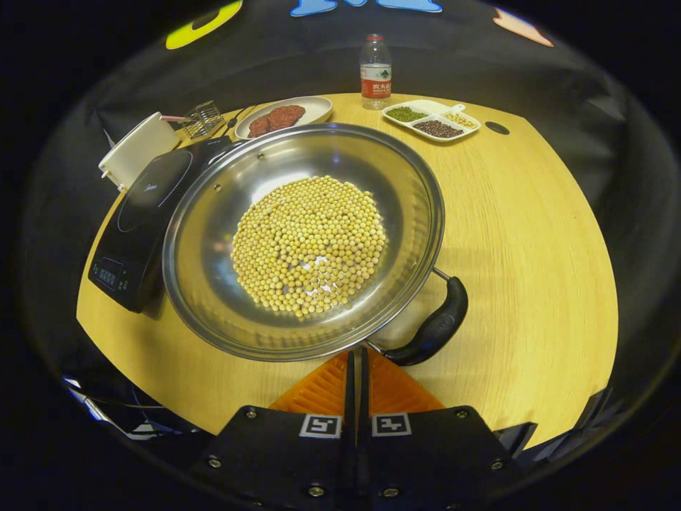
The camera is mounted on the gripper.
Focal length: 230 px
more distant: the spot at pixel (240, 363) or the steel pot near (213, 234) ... The steel pot near (213, 234)
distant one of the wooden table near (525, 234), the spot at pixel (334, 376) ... The wooden table near (525, 234)
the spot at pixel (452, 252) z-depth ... 0.23 m
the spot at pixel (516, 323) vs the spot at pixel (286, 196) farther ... The spot at pixel (286, 196)
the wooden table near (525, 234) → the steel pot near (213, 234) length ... 0.38 m
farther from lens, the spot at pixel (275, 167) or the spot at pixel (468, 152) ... The spot at pixel (468, 152)
